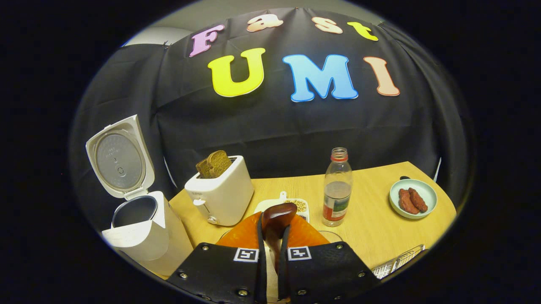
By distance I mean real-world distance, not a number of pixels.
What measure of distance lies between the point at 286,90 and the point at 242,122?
0.267 metres

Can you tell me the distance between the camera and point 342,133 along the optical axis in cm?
56.7

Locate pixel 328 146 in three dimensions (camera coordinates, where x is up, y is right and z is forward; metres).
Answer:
(0.040, 0.265, 0.601)

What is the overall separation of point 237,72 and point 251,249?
73.3 centimetres

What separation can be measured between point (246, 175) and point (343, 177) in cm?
29.6

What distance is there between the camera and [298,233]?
9.3 cm

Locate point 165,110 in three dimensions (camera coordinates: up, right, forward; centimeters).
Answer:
(30.1, -64.2, 59.4)

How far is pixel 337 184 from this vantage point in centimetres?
22.1

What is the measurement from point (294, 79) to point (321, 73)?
13.5cm

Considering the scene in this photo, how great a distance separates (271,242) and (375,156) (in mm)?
722

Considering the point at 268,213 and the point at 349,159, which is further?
the point at 349,159

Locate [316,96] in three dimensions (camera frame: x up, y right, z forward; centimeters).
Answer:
(29.6, 20.2, 53.7)

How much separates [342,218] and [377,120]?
22.31 inches

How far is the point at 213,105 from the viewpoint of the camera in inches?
23.86

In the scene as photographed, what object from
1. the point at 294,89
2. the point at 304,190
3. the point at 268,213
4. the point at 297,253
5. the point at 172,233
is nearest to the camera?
the point at 297,253

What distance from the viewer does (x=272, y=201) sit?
40.2 cm

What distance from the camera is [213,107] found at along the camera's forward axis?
610mm

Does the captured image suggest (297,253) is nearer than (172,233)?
Yes

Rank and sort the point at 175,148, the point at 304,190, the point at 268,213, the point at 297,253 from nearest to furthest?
1. the point at 297,253
2. the point at 268,213
3. the point at 304,190
4. the point at 175,148

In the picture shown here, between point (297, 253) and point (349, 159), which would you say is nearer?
point (297, 253)

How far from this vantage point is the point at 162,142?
0.647m

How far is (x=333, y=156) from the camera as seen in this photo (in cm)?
21.8

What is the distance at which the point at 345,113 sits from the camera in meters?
0.531
